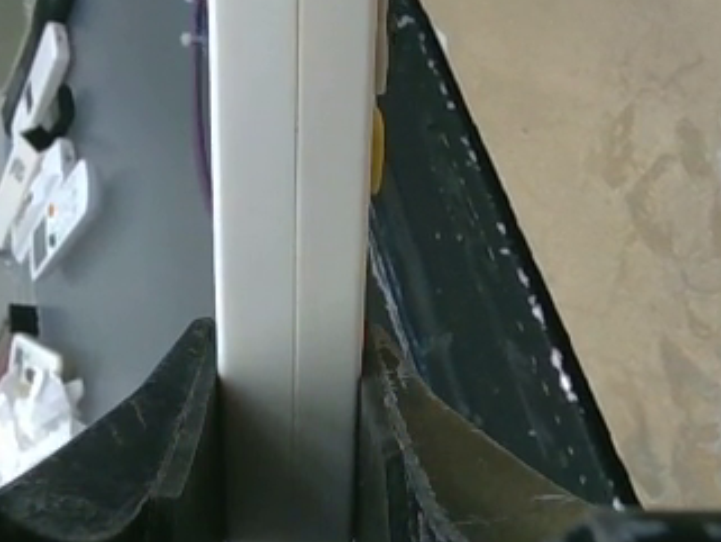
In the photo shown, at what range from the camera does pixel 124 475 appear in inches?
3.27

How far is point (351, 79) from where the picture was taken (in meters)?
0.10

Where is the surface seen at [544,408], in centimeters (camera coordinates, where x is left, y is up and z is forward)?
(-5.9, -4.4, 29.2)

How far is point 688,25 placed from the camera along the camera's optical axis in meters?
0.26

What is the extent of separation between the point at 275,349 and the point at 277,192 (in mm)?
21

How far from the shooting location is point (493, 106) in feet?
1.08

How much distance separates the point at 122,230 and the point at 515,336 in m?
0.39

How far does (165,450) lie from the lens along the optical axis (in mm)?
90

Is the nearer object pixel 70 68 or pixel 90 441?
pixel 90 441

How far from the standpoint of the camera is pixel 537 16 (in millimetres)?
313

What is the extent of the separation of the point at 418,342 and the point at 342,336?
23.1 cm

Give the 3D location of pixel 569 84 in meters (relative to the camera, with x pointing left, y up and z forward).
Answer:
(-0.070, 0.063, 0.298)

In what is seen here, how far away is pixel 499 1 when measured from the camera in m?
0.33

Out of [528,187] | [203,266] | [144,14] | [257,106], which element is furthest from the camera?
[144,14]

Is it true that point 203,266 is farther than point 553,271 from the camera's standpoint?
Yes

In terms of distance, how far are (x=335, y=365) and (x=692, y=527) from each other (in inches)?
3.24

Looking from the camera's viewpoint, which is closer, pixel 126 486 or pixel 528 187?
pixel 126 486

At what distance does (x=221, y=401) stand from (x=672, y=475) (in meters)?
0.18

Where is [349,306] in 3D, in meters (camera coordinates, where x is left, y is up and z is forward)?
(0.002, -0.004, 0.113)

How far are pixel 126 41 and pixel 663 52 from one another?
1.585 ft

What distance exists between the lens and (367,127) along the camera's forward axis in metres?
0.10

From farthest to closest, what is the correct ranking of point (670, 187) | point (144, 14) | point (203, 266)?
point (144, 14) > point (203, 266) > point (670, 187)

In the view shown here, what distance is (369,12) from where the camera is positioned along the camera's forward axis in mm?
98
